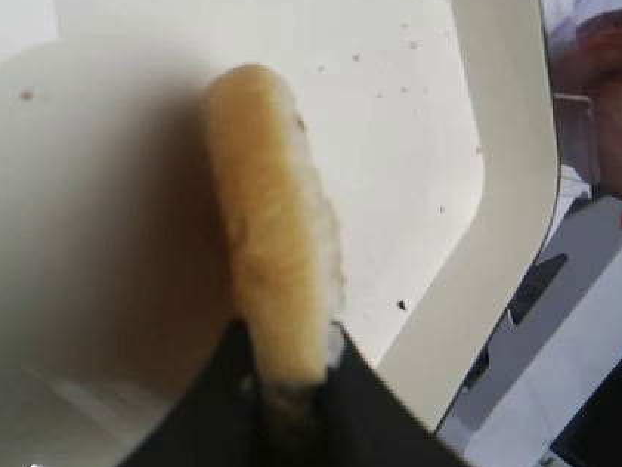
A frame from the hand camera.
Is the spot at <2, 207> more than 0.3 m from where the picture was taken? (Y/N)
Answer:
N
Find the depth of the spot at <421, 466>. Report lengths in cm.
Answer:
around 7.6 cm
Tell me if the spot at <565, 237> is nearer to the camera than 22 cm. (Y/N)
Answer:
N
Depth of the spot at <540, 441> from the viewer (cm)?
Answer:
around 55.5 cm
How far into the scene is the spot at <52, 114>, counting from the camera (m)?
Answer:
around 0.125 m
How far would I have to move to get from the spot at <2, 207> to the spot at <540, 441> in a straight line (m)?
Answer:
around 0.512 m
